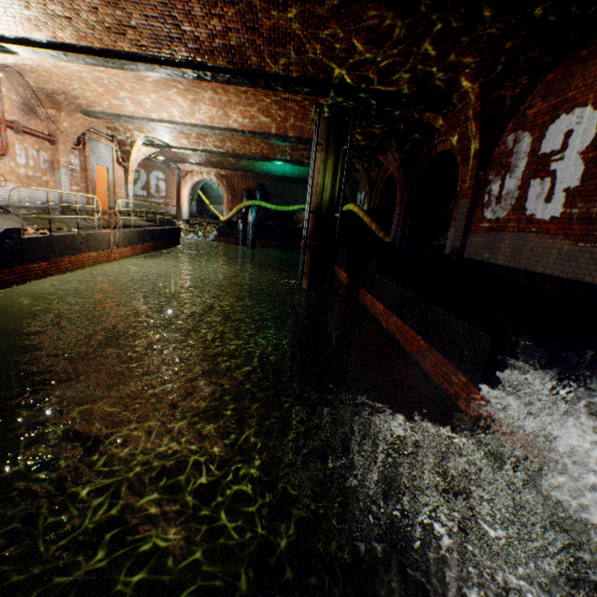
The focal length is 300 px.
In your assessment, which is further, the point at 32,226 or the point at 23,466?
the point at 32,226

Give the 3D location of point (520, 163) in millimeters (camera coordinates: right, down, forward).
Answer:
(4902, -2983, 6605)

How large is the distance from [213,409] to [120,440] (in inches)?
108

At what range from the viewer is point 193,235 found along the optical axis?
2508 centimetres

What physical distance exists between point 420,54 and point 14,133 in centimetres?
1257

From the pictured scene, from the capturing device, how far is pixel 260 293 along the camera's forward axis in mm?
25047

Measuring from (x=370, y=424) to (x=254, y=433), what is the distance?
3.56 meters

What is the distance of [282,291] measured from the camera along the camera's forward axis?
2566 cm

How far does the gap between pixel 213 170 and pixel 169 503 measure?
24257 millimetres

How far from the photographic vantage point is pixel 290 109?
32.8 ft

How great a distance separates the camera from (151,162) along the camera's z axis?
2467cm

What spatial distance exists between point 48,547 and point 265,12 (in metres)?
10.7

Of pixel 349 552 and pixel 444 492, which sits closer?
pixel 444 492

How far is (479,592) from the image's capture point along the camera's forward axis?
12.1 feet

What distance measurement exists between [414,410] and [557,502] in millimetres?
2928

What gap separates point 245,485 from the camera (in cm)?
744

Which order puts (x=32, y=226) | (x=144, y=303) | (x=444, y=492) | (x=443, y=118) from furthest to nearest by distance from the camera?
(x=144, y=303), (x=32, y=226), (x=443, y=118), (x=444, y=492)

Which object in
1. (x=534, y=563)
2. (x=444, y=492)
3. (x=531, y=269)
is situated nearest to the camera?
(x=534, y=563)

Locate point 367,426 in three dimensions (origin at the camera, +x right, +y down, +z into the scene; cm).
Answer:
(193, 357, 830)

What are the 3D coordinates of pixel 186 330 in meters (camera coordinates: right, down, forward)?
(-6.04, 1.73, 16.05)

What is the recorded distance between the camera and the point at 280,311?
71.1ft

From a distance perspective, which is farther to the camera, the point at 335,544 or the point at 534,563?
the point at 335,544

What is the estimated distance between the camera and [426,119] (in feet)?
28.4
